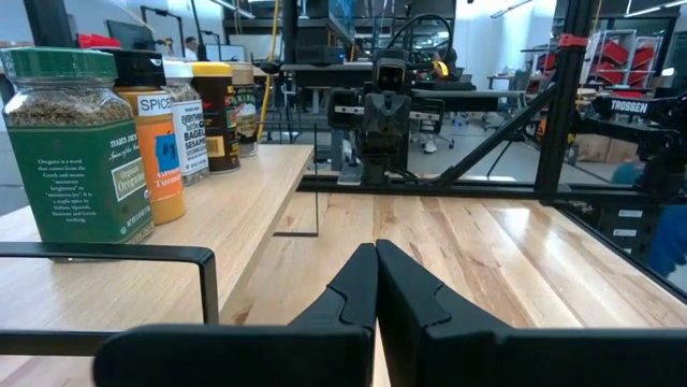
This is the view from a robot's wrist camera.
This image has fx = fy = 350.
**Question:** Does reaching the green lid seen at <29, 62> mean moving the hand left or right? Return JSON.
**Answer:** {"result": "left"}

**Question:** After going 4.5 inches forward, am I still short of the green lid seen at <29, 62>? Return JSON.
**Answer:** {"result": false}

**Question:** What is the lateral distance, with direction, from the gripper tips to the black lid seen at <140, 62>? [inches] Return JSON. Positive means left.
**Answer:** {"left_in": 5.3}

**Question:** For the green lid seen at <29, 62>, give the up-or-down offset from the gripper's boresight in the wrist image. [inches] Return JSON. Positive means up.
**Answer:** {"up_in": 2.3}

